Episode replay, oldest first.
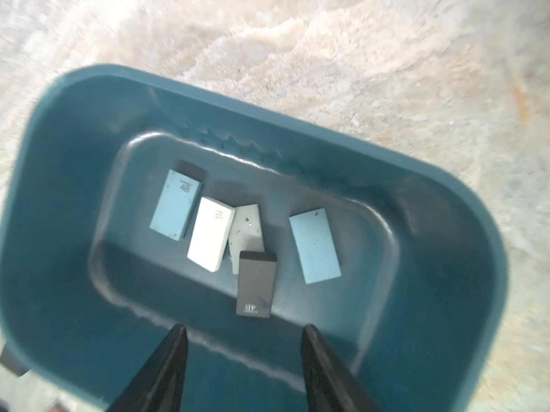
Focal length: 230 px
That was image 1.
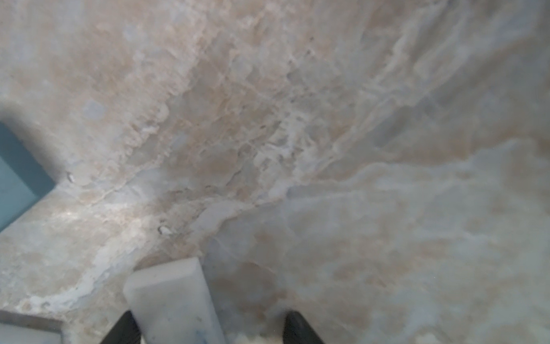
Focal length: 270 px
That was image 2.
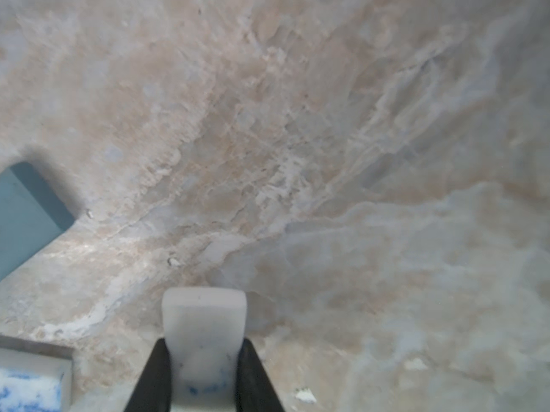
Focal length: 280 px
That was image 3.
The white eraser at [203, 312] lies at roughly 82 millimeters from the camera.
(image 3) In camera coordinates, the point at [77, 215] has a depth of 86 millimeters.
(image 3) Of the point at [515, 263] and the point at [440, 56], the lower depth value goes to the point at [440, 56].
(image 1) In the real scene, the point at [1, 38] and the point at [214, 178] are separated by 224 millimeters, point to point.
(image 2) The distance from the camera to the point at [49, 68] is 64 millimeters.
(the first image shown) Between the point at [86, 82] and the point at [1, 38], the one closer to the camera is the point at [86, 82].
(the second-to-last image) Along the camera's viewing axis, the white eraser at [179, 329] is 81 millimeters out.
